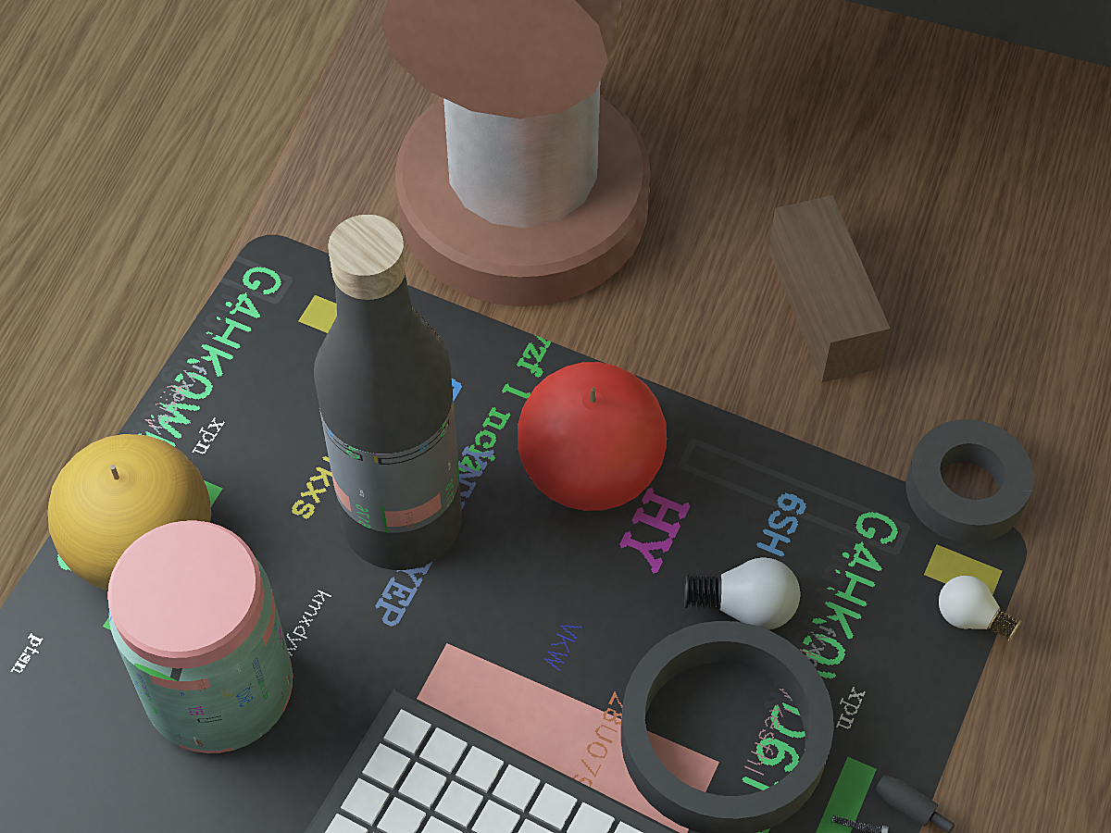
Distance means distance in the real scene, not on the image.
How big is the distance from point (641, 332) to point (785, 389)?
8.2cm

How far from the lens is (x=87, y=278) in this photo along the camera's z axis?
2.05 meters

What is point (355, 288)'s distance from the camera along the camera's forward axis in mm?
813

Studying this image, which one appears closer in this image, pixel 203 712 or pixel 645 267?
pixel 203 712

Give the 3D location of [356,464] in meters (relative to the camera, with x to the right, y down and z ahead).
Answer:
(-0.089, 0.021, 0.910)

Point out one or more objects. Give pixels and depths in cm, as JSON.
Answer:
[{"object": "bolt", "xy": [859, 826], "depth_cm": 92.5}, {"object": "bulb", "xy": [974, 607], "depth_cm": 96.1}]

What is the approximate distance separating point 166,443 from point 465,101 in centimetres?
21.6

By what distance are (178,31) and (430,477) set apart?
1407mm

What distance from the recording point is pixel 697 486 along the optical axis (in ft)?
3.35

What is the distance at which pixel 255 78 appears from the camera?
2.18 m

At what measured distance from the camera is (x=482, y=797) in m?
0.92

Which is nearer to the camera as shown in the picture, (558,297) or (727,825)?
(727,825)

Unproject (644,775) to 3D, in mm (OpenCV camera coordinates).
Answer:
(40, 162, 916)

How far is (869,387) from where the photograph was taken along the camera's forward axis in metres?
1.05

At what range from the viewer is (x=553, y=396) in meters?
0.97

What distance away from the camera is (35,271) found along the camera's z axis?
2.05m

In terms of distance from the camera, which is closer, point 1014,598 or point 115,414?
point 1014,598

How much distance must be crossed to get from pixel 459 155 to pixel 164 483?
0.749 feet
